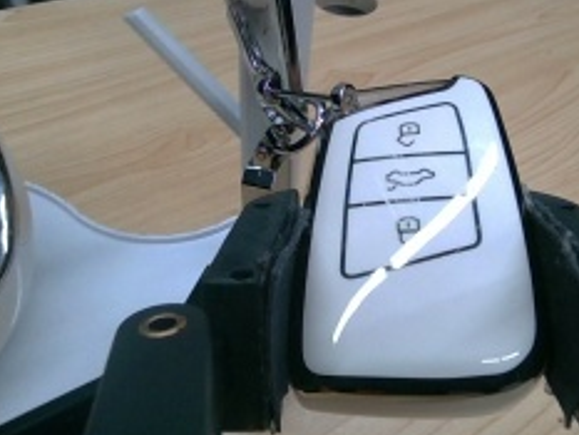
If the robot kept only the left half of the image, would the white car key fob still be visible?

no

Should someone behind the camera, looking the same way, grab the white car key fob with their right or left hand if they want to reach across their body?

left

